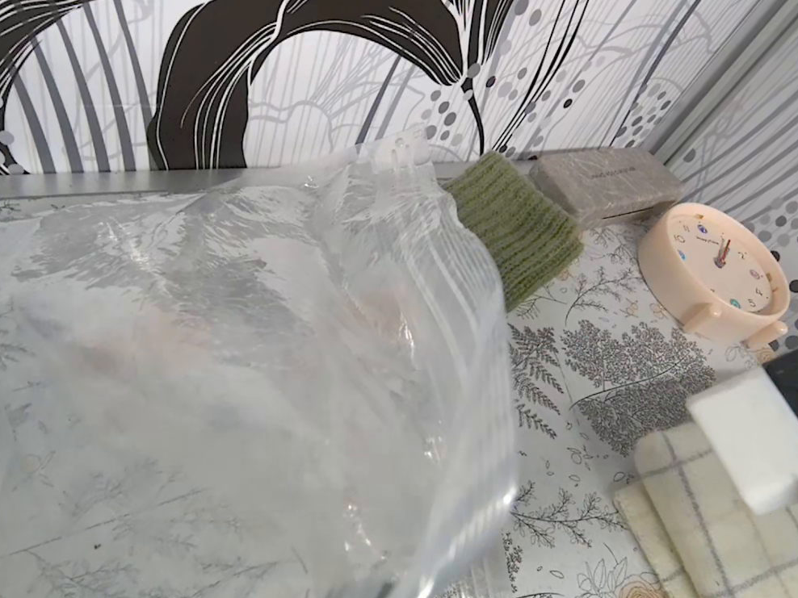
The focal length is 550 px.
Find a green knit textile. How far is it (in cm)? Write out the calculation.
Location: (513, 218)
Edge pixels: (467, 170), (551, 278)
Size in the image = √((551 − 467)² + (278 − 170)²) = 137 px
True size ≈ 10.0 cm
Distance = focal length × true size / size in the image = 550 × 10.0 / 137 = 40.1 cm
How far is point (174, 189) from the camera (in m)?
0.412
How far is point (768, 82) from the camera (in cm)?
53.4
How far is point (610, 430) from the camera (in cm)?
39.0
